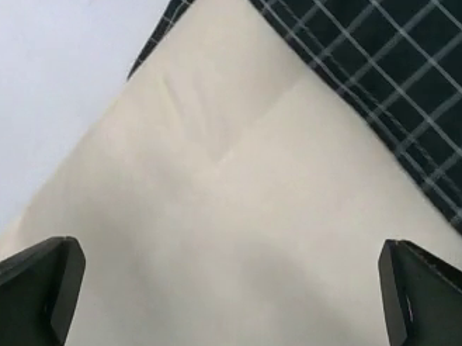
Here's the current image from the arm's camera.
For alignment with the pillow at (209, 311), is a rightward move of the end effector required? no
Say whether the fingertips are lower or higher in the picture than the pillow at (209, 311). higher
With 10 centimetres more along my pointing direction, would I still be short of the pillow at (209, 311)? no
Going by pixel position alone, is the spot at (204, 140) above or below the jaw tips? above
